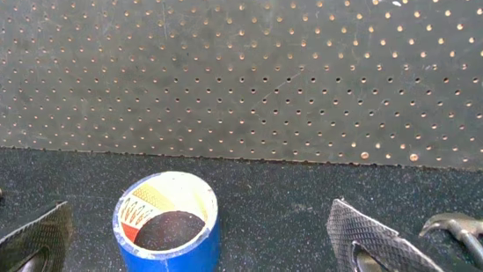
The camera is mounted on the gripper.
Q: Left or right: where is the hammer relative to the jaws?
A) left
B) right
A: B
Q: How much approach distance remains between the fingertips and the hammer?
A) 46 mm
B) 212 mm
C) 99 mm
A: C
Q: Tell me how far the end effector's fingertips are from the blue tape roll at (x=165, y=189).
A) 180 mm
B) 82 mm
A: A
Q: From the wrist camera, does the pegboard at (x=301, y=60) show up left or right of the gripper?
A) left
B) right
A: B
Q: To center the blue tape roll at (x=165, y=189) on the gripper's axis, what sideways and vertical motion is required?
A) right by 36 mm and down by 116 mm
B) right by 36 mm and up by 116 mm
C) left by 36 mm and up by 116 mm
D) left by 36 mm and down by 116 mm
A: D
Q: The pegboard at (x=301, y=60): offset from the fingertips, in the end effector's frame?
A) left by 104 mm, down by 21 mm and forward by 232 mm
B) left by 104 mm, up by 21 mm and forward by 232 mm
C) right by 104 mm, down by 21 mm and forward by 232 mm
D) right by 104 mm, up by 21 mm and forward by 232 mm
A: C
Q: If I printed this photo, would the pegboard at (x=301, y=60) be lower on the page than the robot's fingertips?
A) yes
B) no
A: B
